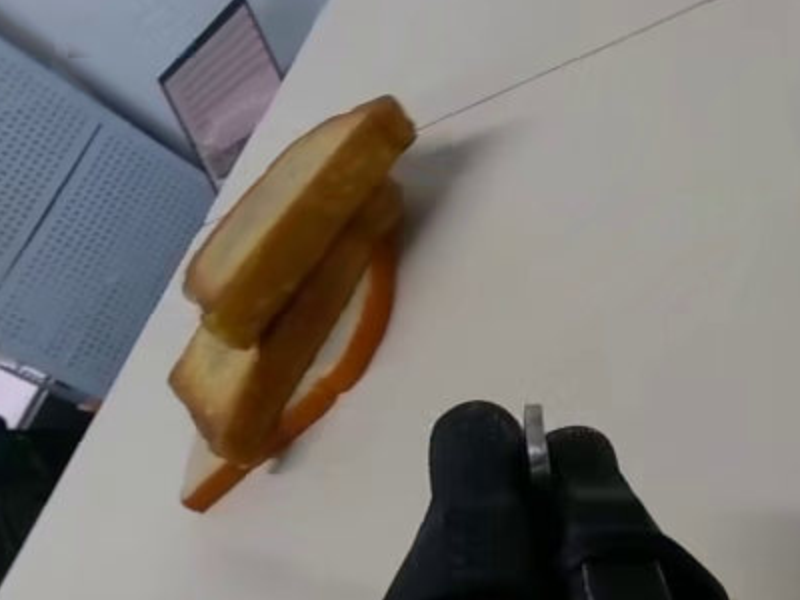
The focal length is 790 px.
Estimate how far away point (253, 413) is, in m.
0.330
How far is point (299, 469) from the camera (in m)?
0.321
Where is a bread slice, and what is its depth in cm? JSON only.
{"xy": [263, 249], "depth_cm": 31.9}
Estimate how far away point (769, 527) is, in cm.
15.3
